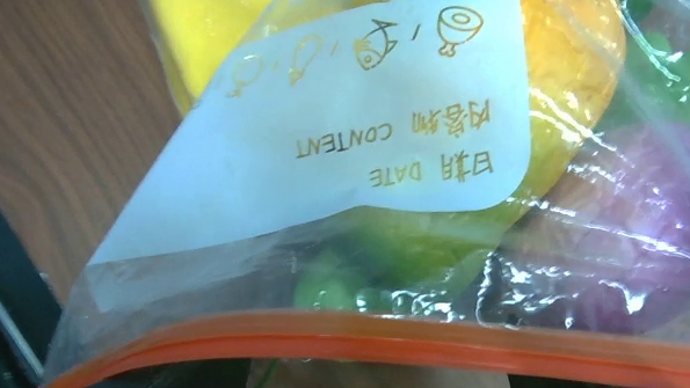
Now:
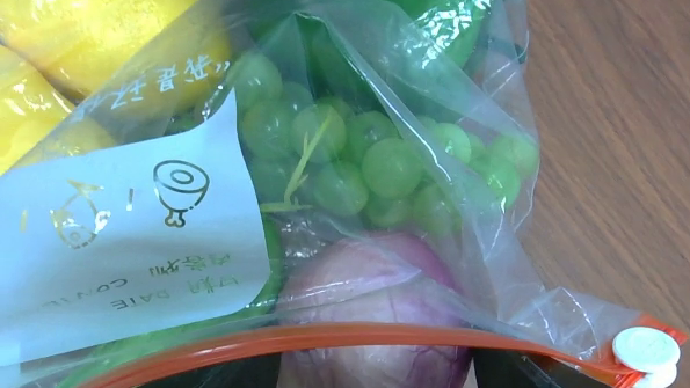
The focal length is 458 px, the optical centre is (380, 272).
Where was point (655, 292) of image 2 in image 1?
out of view
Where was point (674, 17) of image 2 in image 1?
out of view
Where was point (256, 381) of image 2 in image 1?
on the gripper
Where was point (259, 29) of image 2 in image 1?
out of view
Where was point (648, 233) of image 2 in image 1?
out of view
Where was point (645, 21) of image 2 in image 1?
out of view
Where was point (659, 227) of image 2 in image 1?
out of view
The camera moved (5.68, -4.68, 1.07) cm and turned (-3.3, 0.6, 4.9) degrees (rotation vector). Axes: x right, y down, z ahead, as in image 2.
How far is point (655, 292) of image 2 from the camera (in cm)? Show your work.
Match in image 1: out of view, so can't triangulate
Depth by eye ≈ 20.9 cm
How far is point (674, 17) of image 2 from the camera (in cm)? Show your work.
Match in image 1: out of view, so can't triangulate
Depth by eye ≈ 21.4 cm
